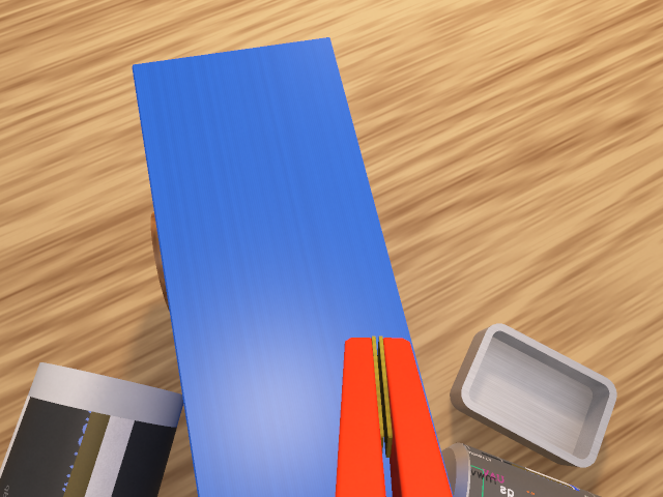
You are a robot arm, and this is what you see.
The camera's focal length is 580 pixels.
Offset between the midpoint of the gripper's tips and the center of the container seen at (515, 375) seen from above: 116 millimeters
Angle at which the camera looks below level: 72 deg
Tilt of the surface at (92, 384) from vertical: 89 deg
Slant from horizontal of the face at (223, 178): 0 deg
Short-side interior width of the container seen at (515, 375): 42 millimeters
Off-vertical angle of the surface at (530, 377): 90 deg
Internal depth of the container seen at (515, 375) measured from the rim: 17 millimeters
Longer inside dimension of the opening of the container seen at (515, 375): 69 millimeters
